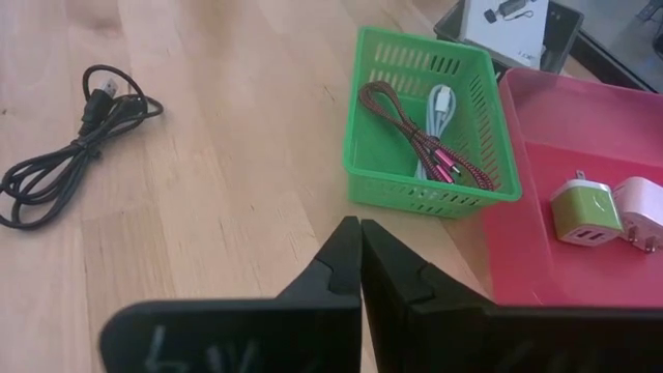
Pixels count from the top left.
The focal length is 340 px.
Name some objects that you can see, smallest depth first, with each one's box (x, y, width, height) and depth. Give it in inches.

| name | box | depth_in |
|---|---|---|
| green and white charger | [551, 171, 72, 76] | 9.2 |
| black usb cable | [0, 65, 164, 165] | 9.8 |
| white charger | [613, 177, 50, 76] | 10.0 |
| green plastic basket | [344, 27, 177, 191] | 10.7 |
| white usb cable | [415, 85, 42, 95] | 11.3 |
| pink plastic bin | [483, 69, 180, 238] | 11.7 |
| white box | [460, 0, 88, 69] | 12.7 |
| dark gray tray | [434, 0, 150, 80] | 14.2 |

